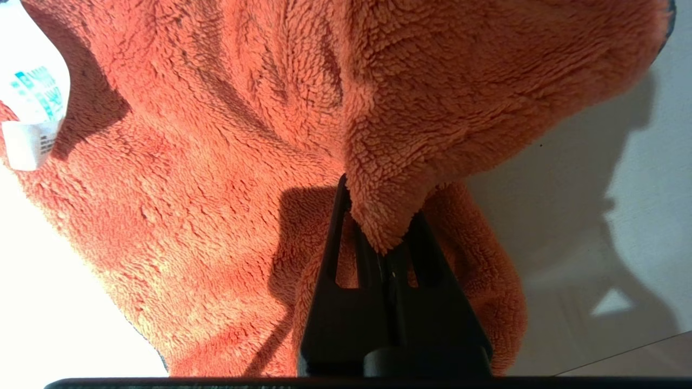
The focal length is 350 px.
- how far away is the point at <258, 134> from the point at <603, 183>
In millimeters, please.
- 142mm.
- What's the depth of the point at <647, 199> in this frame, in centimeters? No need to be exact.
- 15cm.
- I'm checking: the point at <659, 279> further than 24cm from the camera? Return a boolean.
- False
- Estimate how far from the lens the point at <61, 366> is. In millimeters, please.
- 175mm.
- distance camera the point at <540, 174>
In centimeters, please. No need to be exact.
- 14cm.
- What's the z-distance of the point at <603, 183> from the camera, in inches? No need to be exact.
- 6in.
